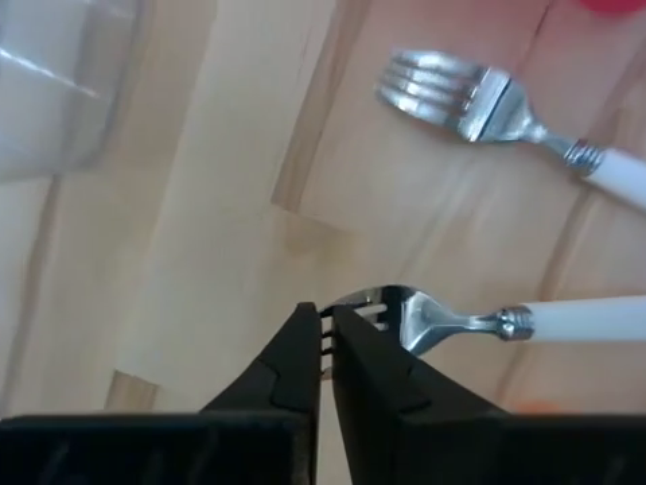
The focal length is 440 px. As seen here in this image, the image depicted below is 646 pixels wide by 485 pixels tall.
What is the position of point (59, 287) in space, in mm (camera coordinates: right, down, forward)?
(-118, 20, 184)

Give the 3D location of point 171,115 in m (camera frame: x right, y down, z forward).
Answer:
(-0.062, -0.052, 0.173)

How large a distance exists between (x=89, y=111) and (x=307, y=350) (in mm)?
152

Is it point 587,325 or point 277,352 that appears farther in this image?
point 587,325

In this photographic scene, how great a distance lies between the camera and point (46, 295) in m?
0.185

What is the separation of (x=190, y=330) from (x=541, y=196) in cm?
15.6

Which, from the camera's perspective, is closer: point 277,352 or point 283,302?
point 277,352

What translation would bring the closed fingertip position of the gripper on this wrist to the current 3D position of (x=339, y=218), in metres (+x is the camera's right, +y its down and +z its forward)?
(0.006, -0.030, 0.071)

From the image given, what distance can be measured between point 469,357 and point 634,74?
126 mm

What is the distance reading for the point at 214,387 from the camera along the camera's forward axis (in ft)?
0.632

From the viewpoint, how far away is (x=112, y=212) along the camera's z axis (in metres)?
0.179

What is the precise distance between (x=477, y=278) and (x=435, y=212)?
0.107 ft

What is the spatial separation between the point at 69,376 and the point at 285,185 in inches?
5.27

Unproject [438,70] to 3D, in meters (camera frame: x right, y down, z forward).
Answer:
(0.042, -0.063, 0.165)

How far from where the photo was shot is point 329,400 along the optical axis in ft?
0.634

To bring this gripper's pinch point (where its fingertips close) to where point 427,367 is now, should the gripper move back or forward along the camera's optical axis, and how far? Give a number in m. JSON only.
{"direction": "back", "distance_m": 0.036}

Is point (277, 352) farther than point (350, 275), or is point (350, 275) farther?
point (350, 275)

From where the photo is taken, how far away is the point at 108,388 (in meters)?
0.192

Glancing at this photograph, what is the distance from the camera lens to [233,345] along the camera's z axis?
0.189m

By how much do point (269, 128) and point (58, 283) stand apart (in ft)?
0.381

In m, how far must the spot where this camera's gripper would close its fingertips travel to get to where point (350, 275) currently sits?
0.076

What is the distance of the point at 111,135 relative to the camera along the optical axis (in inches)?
6.86

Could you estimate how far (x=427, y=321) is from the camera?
0.151m

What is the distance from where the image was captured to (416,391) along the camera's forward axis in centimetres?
6.5

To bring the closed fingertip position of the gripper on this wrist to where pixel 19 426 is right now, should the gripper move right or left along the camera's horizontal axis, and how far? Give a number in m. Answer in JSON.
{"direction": "left", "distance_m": 0.024}
